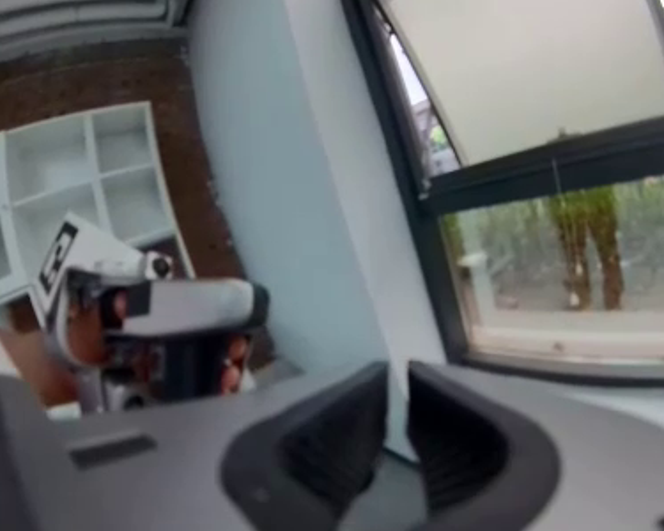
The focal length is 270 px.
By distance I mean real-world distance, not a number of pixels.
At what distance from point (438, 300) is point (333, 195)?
1.669ft

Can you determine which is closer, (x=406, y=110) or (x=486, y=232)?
(x=406, y=110)

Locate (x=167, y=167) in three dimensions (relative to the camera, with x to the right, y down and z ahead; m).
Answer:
(-0.974, -0.536, 1.418)

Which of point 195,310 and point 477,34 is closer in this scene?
point 195,310

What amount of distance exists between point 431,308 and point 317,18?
103.4 cm

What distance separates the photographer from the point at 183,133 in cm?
146.0

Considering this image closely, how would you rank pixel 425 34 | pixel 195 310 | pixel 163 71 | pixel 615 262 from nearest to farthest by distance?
1. pixel 195 310
2. pixel 615 262
3. pixel 425 34
4. pixel 163 71

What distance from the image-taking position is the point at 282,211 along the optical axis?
95.1 centimetres

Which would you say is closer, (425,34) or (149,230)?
(425,34)

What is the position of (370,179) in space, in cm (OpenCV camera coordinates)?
(10.9, -25.1, 74.3)

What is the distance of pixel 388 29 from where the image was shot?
71.3cm

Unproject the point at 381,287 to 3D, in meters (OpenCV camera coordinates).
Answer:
(0.139, 0.064, 0.749)

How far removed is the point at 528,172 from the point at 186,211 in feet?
5.408

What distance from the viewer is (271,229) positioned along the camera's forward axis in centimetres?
108.7

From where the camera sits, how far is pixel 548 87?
537mm

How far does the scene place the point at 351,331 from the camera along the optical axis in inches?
34.71

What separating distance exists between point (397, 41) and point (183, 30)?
1591 millimetres

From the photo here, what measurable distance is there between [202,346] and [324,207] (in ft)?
2.038

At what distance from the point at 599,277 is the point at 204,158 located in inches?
79.86

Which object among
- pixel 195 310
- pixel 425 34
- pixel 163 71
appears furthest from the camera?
pixel 163 71

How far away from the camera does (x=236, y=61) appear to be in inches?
34.79

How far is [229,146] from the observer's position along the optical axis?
1.190m

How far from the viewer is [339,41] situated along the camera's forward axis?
2.234 feet
